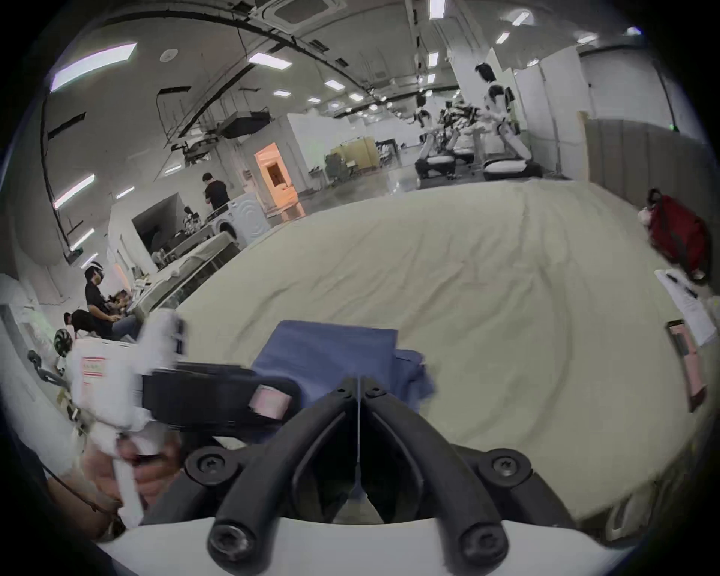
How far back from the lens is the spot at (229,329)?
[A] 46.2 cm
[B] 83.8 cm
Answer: A
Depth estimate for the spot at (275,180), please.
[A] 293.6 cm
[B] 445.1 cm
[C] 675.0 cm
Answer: C
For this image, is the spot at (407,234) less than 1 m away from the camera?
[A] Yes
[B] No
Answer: A
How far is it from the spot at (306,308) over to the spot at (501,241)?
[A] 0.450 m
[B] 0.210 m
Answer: A
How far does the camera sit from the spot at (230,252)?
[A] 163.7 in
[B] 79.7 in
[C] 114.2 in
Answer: B
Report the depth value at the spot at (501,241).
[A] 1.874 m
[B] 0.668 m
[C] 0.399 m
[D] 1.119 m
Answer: C
